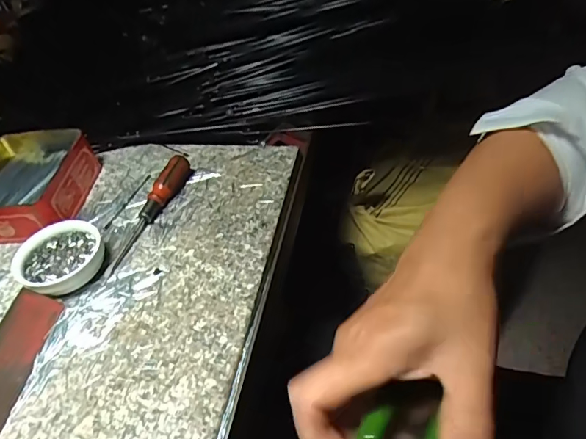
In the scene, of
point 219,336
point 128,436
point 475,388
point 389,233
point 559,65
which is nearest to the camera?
point 475,388

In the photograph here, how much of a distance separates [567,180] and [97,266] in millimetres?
379

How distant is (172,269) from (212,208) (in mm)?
79

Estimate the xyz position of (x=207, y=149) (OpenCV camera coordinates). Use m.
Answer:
(-0.098, -0.081, 0.535)

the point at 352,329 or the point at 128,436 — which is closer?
the point at 352,329

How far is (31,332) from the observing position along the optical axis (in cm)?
36.8

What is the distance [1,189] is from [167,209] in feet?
0.586

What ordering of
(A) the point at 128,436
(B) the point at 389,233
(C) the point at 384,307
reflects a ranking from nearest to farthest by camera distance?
(C) the point at 384,307 < (A) the point at 128,436 < (B) the point at 389,233

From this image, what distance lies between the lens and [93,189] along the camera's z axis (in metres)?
0.510

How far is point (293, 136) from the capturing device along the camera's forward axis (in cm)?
53.2

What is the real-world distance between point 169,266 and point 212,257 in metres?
0.038

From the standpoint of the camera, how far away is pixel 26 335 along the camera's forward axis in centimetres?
36.4

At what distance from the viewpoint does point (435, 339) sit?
0.692 feet

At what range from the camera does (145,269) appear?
412 mm

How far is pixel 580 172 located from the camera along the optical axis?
0.301 metres

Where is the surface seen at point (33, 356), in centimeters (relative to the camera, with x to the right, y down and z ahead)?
(-19.7, 10.4, 35.4)

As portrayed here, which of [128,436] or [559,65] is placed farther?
[559,65]

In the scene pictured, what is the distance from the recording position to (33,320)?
37.4 cm

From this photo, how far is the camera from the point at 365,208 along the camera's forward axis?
71.8 centimetres

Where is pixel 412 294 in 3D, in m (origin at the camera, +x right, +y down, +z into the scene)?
(0.058, 0.036, 0.223)

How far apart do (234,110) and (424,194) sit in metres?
0.339

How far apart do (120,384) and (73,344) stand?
0.060m

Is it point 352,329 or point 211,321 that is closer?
point 352,329
